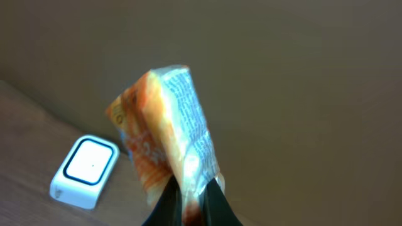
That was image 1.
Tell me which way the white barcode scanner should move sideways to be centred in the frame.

right

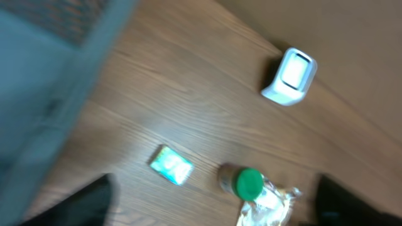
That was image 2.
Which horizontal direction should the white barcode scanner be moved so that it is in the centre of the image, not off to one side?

left

